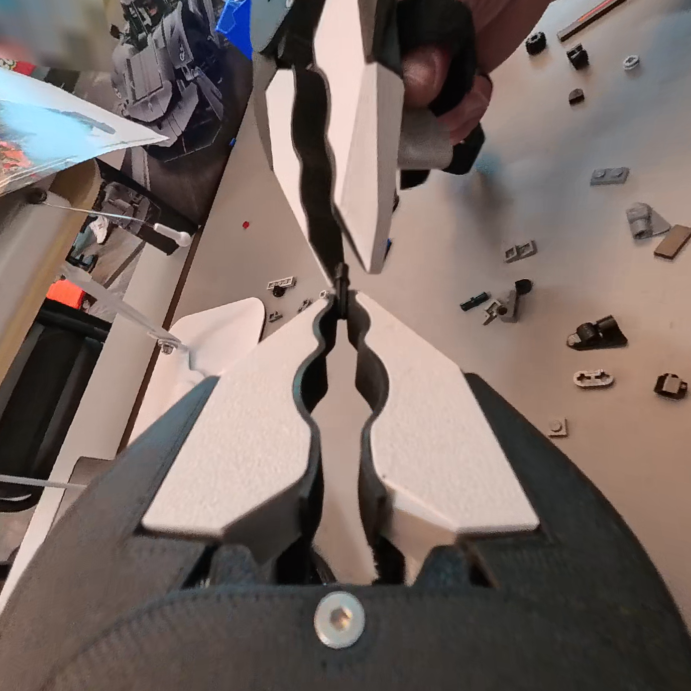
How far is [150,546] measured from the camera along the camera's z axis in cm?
6.1

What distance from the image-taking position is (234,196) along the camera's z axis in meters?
0.51

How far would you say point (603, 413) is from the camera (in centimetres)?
17.9

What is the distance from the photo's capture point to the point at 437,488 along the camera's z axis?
0.229 feet

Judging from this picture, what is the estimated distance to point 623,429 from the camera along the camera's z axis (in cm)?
17.3

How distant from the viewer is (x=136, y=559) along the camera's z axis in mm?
60

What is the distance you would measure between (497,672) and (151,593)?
4.4cm

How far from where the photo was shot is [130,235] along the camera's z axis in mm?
3243

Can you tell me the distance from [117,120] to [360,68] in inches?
11.88

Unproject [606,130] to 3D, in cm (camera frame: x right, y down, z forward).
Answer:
(14.9, -12.4, 23.1)

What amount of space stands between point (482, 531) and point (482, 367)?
167 mm

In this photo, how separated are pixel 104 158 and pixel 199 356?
20.3cm

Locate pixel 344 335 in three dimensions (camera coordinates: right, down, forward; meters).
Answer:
(-0.001, -0.008, 0.294)

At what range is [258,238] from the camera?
0.43 m

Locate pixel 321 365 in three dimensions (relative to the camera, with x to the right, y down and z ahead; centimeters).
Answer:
(-0.6, 0.5, 10.3)

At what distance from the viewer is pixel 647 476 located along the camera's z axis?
162mm
